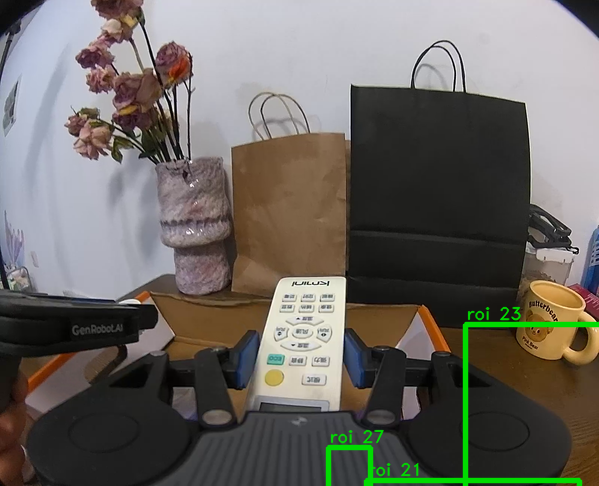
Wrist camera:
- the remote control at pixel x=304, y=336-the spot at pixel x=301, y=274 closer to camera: remote control at pixel x=304, y=336
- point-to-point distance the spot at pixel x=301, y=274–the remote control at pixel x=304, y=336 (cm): 30
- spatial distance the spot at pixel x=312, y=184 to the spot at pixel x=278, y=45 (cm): 30
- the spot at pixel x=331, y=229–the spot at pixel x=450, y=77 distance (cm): 35
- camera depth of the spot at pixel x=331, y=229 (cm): 41
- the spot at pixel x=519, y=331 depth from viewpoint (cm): 29
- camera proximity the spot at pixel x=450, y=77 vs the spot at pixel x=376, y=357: spot at pixel x=376, y=357
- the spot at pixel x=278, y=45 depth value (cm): 39
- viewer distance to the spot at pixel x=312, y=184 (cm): 41
